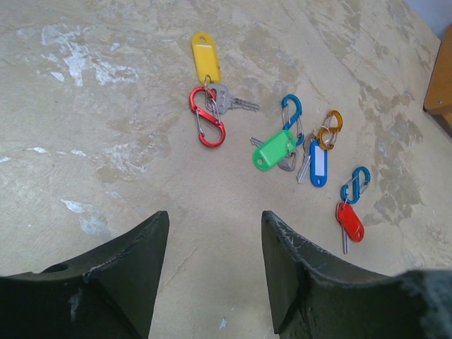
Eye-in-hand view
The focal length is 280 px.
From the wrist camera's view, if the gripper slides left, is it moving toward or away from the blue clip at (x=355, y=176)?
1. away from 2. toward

1

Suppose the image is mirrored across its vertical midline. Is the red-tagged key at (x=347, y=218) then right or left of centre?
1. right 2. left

2

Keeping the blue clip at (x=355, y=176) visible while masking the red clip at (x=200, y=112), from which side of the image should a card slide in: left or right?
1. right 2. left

2

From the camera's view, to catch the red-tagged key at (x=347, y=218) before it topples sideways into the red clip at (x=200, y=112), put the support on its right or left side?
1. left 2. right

1

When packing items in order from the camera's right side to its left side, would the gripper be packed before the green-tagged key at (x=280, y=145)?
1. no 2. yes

1

